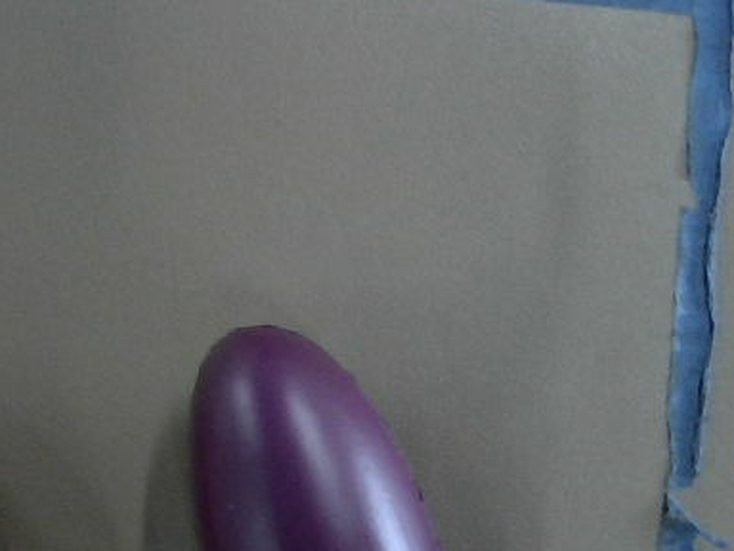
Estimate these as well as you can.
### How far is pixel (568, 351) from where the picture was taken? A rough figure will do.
Approximately 19 cm

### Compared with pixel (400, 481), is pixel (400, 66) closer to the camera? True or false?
False

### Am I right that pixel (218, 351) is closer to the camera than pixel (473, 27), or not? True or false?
True

